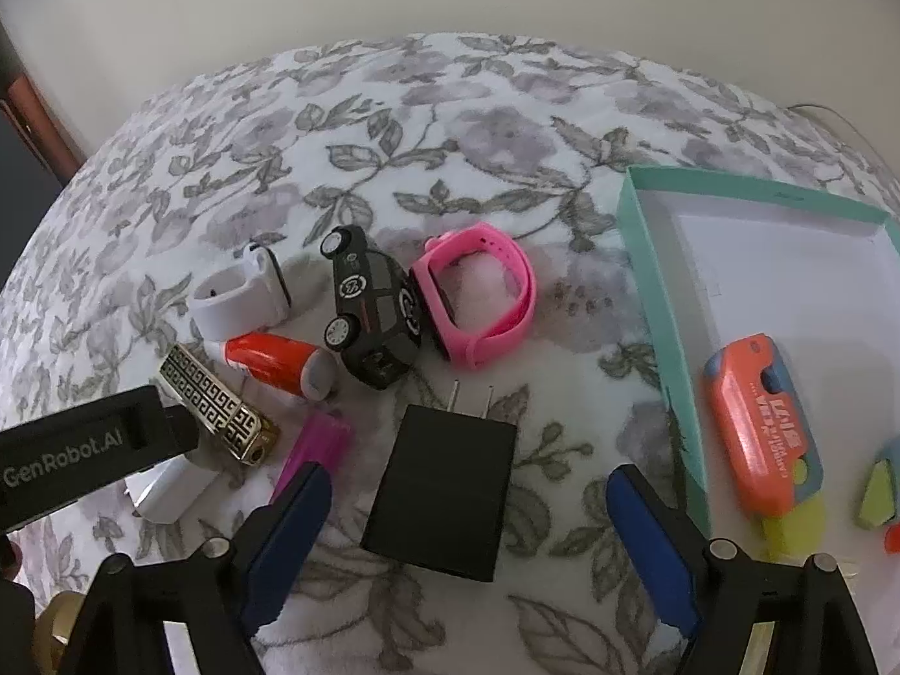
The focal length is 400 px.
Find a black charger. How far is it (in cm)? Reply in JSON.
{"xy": [438, 512], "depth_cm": 11.2}
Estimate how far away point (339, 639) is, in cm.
11.8
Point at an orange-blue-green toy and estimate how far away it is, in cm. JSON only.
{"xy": [762, 424], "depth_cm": 11.2}
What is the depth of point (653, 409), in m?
0.144
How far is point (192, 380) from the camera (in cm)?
15.3
